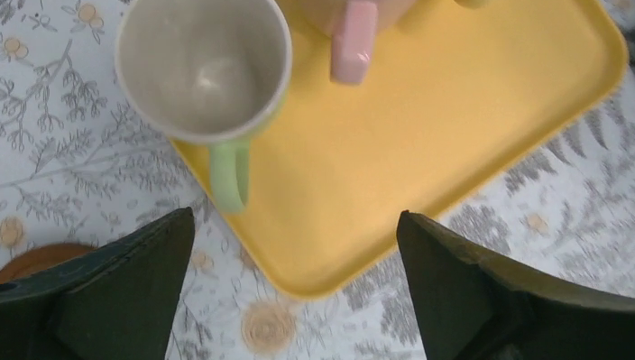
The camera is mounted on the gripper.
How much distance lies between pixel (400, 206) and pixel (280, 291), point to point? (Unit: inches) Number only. 4.1
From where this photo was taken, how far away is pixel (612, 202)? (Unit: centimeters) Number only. 30.1
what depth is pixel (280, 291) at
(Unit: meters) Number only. 0.269
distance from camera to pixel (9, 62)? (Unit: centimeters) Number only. 26.4
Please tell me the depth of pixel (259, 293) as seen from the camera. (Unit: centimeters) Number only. 28.2
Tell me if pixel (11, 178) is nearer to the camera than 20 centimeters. Nope
